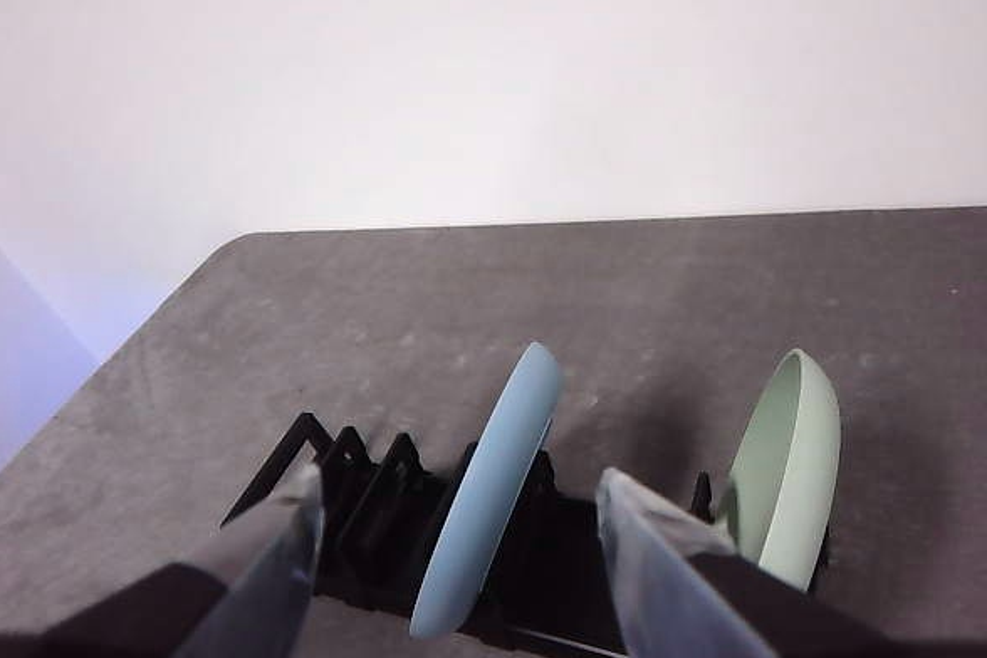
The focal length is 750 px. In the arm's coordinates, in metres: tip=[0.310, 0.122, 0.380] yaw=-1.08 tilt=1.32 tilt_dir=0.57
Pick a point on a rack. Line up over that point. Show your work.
Rack: pixel (368, 519)
Where the gripper would land: below the image
Error right in the image: about -0.155 m
Error up in the image: about 0.277 m
Image right, in the arm's axes = (cos(yaw), sin(yaw)) = (cos(-1.08), sin(-1.08)) = (0.471, -0.882)
Image up, in the arm's axes = (-sin(yaw), cos(yaw)) = (0.882, 0.471)
Move = error right * image right + error up * image up = -0.155 * (0.471, -0.882) + 0.277 * (0.882, 0.471) = (0.171, 0.267) m
Target = tip + move = (0.310, 0.122) + (0.171, 0.267) = (0.481, 0.389) m
Length of the move = sqrt(0.171^2 + 0.267^2) = 0.317 m
Lined up before moving (within 0.02 m)? 0.317 >= 0.02, so no
